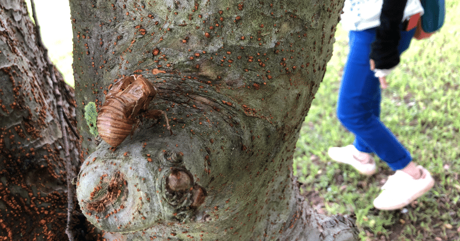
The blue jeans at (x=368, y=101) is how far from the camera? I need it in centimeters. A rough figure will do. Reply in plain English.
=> The camera is separated from the blue jeans at (x=368, y=101) by 139 cm.
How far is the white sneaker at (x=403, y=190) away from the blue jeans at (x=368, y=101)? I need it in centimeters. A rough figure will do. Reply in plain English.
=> Measured in 3D, the distance from the white sneaker at (x=403, y=190) to the blue jeans at (x=368, y=101) is 33 cm.
